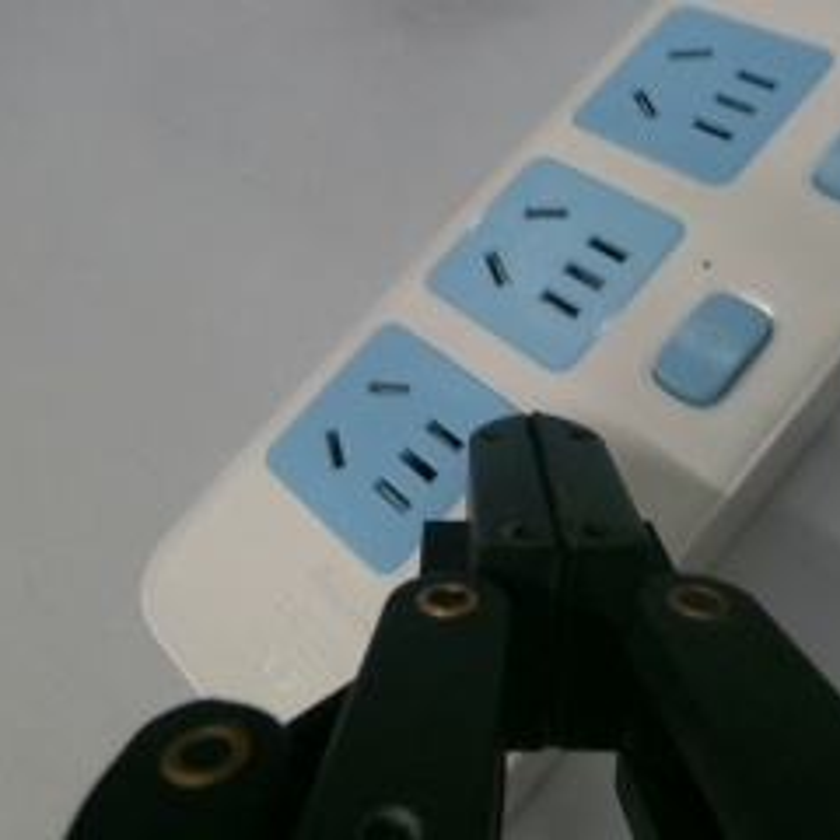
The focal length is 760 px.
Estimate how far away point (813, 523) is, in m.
0.128
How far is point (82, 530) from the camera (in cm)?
17.6
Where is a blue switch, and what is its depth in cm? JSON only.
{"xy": [722, 337], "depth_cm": 11.5}
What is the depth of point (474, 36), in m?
0.201
